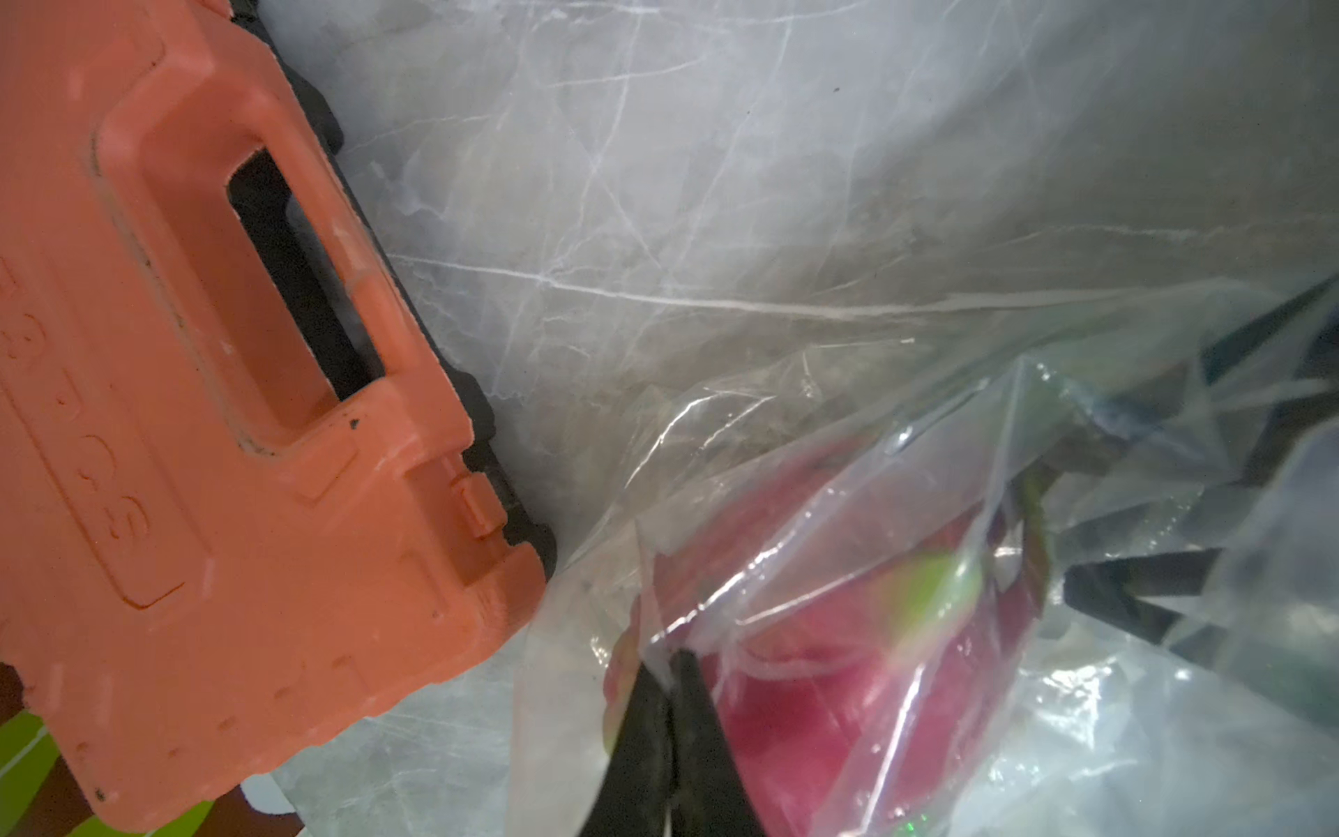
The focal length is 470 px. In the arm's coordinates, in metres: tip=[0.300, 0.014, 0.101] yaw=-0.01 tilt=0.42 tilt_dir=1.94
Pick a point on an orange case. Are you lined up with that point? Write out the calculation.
Orange case: pixel (262, 565)
Spot straight below the gripper: (705, 530)
Error right in the picture: about -0.136 m
Error up in the picture: about 0.002 m
Picture right, in the arm's axes = (cos(yaw), sin(yaw)) = (cos(-0.01), sin(-0.01)) = (1.000, -0.010)
Picture up, in the arm's axes = (-sin(yaw), cos(yaw)) = (0.010, 1.000)
Move = error right * picture right + error up * picture up = -0.136 * (1.000, -0.010) + 0.002 * (0.010, 1.000) = (-0.136, 0.003) m
Target = tip + move = (0.300, 0.014) + (-0.136, 0.003) = (0.164, 0.017) m
Length of the move = sqrt((-0.136)^2 + 0.003^2) = 0.136 m
Lined up (within 0.02 m)? 0.136 >= 0.02, so no
